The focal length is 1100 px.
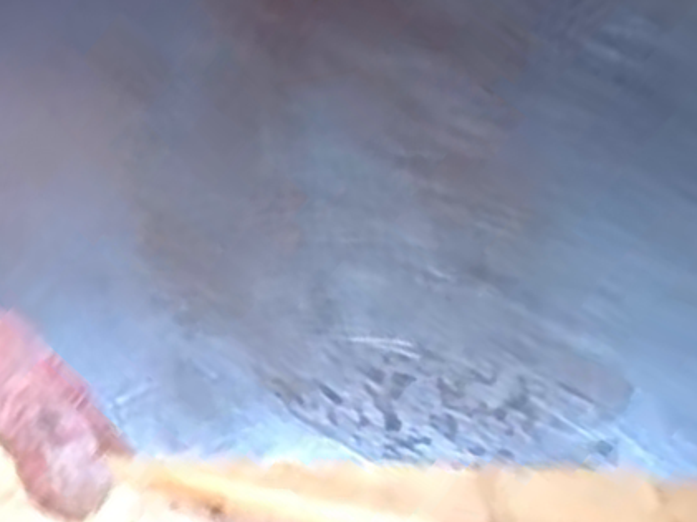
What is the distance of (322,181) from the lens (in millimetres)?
570

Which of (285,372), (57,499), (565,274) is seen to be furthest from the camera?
(565,274)

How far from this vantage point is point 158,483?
39.9cm

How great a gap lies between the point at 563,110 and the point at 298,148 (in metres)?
0.14

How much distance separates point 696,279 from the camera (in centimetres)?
58.6

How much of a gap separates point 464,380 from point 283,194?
127mm

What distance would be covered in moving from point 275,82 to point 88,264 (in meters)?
0.15

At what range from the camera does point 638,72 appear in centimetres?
65.6

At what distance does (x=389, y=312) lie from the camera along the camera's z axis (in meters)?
0.54

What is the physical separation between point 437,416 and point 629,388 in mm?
93

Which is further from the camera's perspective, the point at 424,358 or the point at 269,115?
the point at 269,115

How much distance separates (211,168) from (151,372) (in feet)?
0.40

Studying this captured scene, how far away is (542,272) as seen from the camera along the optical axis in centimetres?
56.8

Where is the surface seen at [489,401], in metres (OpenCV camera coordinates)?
(0.065, 0.066, 0.529)

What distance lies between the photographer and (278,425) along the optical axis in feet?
1.65

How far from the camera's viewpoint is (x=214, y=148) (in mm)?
582

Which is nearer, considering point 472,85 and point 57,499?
point 57,499

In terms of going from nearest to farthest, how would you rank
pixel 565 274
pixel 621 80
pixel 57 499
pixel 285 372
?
pixel 57 499 → pixel 285 372 → pixel 565 274 → pixel 621 80

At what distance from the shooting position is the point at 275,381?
0.52 metres

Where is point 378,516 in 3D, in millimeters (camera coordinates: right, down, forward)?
(12, 97, 419)

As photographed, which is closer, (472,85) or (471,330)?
(471,330)

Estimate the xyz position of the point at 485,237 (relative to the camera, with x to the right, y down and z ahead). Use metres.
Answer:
(0.066, -0.010, 0.570)

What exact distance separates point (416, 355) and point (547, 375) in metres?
0.06
